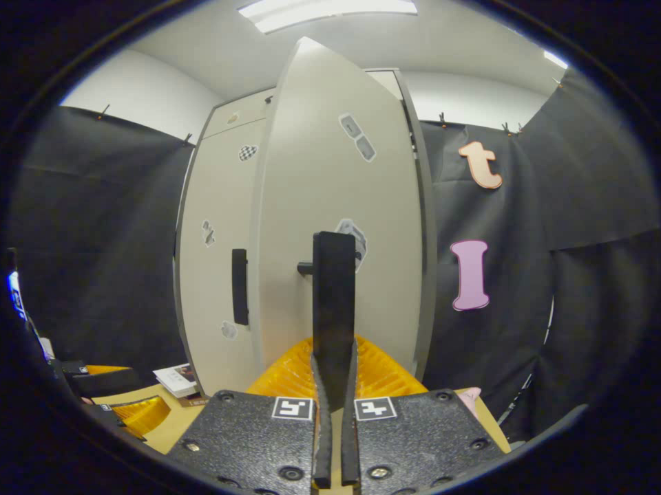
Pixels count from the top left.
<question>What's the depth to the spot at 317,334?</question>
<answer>11.3 centimeters</answer>
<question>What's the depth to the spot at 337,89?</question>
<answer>20.4 centimeters</answer>
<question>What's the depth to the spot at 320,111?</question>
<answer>18.5 centimeters</answer>
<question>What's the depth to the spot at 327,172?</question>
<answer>18.3 centimeters</answer>
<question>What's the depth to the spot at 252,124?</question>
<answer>41.4 centimeters</answer>
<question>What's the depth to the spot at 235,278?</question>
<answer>34.1 centimeters</answer>
